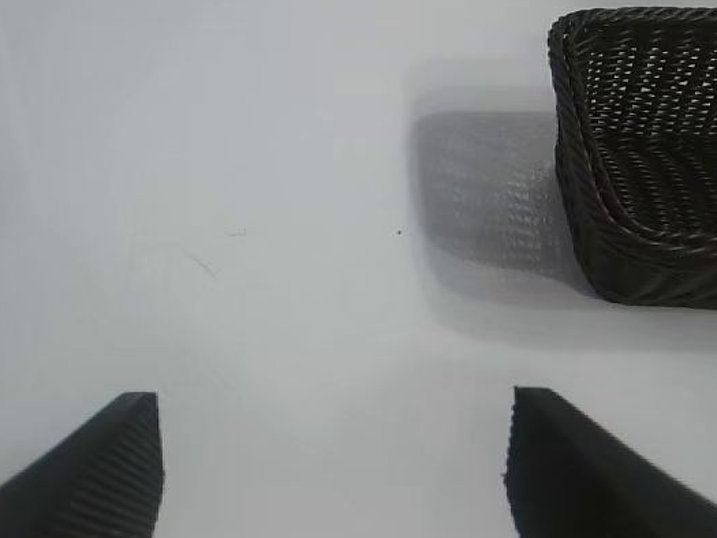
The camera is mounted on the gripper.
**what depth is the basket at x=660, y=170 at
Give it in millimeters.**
506 millimeters

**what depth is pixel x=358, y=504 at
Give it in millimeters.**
349 millimeters

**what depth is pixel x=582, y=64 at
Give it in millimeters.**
479 millimeters

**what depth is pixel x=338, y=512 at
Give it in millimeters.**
346 millimeters

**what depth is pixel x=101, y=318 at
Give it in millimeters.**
412 millimeters

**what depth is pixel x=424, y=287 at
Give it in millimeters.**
438 millimeters

